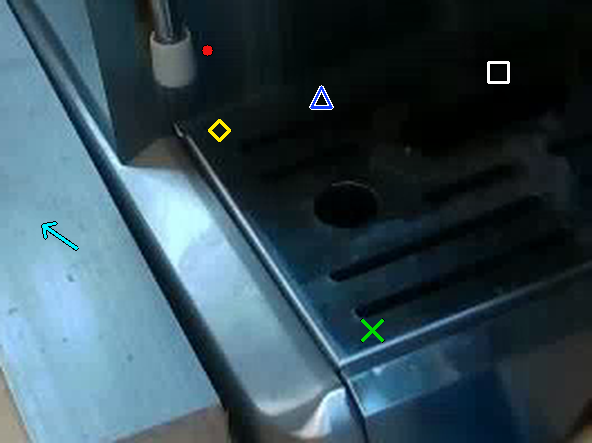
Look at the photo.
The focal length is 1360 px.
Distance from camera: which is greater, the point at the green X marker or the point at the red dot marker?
the point at the red dot marker
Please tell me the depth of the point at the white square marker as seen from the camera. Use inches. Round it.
17 inches
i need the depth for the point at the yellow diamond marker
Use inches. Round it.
17 inches
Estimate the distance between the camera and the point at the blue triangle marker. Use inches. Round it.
17 inches
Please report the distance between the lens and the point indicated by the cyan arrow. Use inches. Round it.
16 inches
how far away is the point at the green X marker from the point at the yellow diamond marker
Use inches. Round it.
4 inches
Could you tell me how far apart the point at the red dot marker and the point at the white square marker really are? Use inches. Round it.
4 inches
